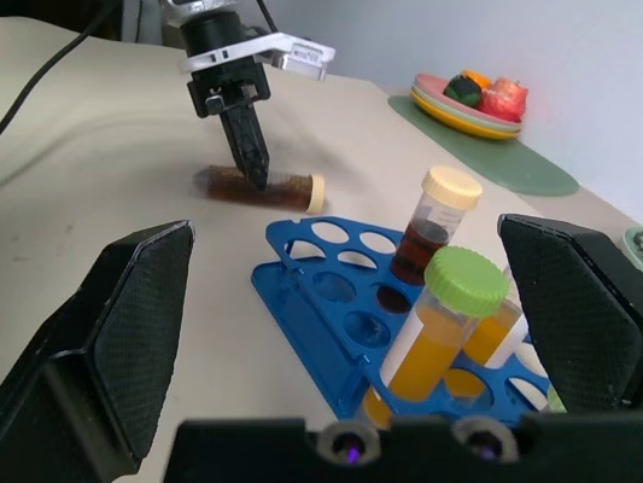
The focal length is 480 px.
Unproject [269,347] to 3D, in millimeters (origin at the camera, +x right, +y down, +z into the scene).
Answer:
(-31, 64, 290)

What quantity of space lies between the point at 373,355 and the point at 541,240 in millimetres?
168

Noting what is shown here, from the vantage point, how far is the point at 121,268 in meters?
0.071

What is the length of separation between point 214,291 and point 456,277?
171 millimetres

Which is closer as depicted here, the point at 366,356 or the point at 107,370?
the point at 107,370

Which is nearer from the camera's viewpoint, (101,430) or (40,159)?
(101,430)

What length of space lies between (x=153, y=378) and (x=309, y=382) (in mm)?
210

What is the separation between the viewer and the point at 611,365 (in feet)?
0.225

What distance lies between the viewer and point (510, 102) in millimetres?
756

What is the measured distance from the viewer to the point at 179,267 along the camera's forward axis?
0.094 meters

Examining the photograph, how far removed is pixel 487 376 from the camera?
26.2cm

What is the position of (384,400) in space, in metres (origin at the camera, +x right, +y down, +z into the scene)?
(0.030, 0.075, 0.229)

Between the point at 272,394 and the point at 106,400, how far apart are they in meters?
0.210

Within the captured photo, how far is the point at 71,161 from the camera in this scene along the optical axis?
0.379m

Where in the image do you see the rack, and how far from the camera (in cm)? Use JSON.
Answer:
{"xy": [327, 302], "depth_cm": 26.7}

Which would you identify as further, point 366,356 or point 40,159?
point 40,159

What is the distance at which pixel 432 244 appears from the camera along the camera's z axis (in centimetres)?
29.1

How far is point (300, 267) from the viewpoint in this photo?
0.939ft
